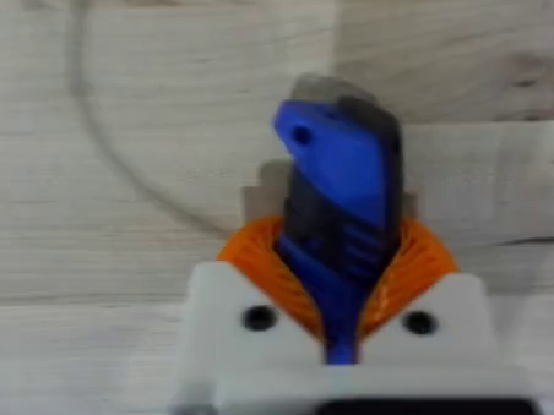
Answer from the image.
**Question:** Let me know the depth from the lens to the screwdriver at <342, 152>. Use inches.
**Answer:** about 6.5 inches

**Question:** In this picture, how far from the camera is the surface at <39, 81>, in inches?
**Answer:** about 7.3 inches

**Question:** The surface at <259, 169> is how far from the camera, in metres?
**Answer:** about 0.196 metres

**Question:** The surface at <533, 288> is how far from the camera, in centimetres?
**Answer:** about 21.5 centimetres

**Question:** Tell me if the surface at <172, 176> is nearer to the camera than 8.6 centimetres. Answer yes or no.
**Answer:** no

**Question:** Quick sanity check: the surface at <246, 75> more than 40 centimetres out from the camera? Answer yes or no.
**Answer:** no

